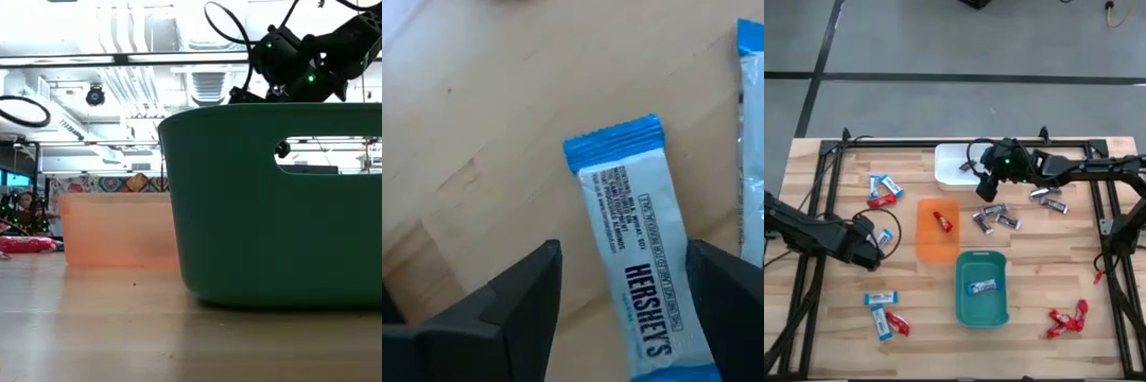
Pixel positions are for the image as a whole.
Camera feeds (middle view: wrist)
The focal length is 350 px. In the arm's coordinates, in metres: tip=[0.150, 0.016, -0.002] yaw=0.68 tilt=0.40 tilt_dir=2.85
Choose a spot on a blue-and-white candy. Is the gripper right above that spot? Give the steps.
Blue-and-white candy: pixel (633, 278)
Spot straight below the gripper: (626, 253)
Error right in the image ~ 0.002 m
Error up in the image ~ -0.009 m
Image right, in the arm's axes = (cos(yaw), sin(yaw)) = (cos(0.68), sin(0.68)) = (0.778, 0.629)
Image up, in the arm's axes = (-sin(yaw), cos(yaw)) = (-0.629, 0.778)
Move = error right * image right + error up * image up = 0.002 * (0.778, 0.629) + (-0.009) * (-0.629, 0.778) = (0.007, -0.006) m
Goal = tip + move = (0.150, 0.016) + (0.007, -0.006) = (0.157, 0.010) m
Distance to move = sqrt(0.007**2 + (-0.006)**2) = 0.009 m
Lined up (within 0.02 m)? 0.009 < 0.02, so yes
